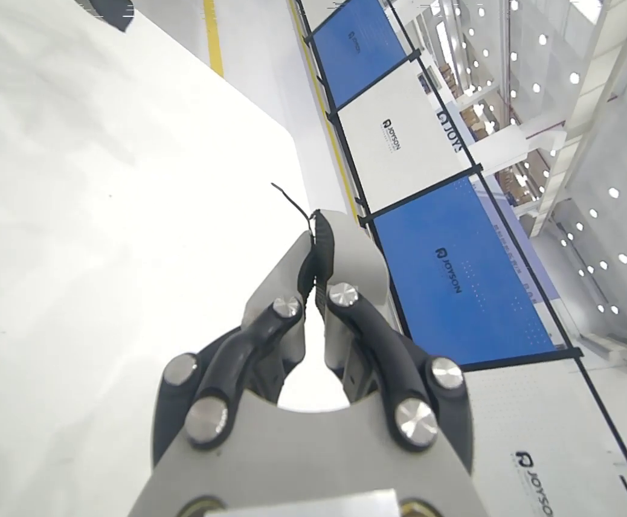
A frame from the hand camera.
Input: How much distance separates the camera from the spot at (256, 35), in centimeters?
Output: about 215.4cm
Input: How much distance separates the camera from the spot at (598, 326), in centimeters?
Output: about 582.3cm
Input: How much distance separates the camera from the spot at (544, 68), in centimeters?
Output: about 441.8cm
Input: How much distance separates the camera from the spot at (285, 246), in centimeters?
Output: about 50.0cm
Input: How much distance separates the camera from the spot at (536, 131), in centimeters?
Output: about 489.4cm
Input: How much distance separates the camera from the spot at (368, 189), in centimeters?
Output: about 259.2cm
